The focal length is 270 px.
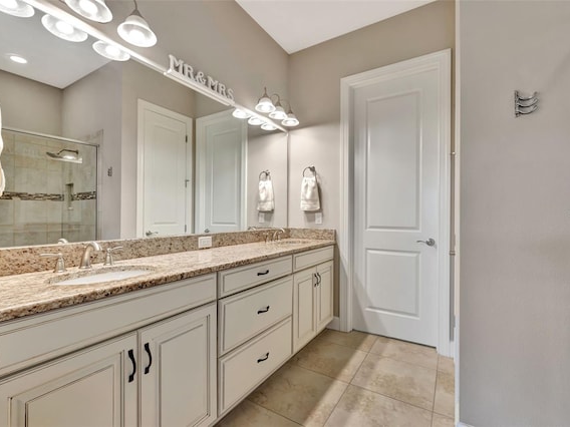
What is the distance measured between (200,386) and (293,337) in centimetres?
86

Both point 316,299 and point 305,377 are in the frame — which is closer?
point 305,377

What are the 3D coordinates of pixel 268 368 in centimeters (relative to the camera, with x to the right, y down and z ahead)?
(-10, 98, 172)

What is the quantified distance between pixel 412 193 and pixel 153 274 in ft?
7.12

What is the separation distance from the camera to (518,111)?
1274 millimetres

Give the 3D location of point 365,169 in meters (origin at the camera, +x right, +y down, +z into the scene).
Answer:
(0.79, -0.42, 2.67)

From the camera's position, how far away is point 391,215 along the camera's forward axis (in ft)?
8.35

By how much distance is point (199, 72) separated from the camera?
197 centimetres

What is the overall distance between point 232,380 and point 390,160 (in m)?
2.17

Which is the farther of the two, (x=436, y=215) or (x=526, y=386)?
(x=436, y=215)

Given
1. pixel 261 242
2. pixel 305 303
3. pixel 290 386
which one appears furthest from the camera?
pixel 261 242

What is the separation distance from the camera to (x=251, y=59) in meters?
2.53

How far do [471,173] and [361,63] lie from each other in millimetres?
1759

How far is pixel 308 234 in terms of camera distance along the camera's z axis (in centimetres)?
284

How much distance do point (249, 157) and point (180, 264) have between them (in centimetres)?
145

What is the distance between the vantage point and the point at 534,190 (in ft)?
4.09

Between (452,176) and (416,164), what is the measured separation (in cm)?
31

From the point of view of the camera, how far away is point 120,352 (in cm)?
98

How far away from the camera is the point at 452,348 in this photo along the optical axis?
220 centimetres

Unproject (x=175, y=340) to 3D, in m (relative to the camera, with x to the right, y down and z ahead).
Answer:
(-0.47, 0.54, 1.16)

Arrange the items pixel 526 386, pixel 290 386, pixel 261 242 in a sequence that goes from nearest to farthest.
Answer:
pixel 526 386 → pixel 290 386 → pixel 261 242

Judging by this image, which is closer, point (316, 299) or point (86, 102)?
point (86, 102)

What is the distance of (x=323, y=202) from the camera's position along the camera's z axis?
2.78 metres
